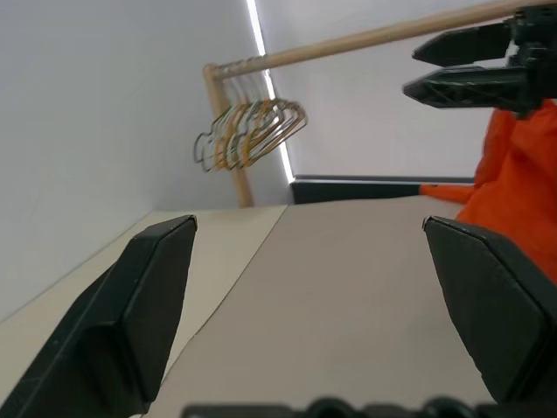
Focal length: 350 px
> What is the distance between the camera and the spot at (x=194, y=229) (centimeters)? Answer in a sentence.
The distance from the camera to the spot at (x=194, y=229) comes out to 10.3 cm.
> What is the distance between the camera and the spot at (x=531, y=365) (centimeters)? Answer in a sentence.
The distance from the camera to the spot at (x=531, y=365) comes out to 6.4 cm.
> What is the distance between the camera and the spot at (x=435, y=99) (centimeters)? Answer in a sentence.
The distance from the camera to the spot at (x=435, y=99) comes out to 23.7 cm.
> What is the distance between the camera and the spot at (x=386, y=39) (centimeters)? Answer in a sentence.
The distance from the camera to the spot at (x=386, y=39) comes out to 59.5 cm.
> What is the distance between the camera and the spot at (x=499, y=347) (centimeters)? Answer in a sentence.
The distance from the camera to the spot at (x=499, y=347) comes out to 7.2 cm.
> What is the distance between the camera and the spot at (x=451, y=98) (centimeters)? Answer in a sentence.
The distance from the camera to the spot at (x=451, y=98) comes out to 23.1 cm.
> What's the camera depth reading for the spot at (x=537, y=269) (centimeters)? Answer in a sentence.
The spot at (x=537, y=269) sits 7.0 cm from the camera.
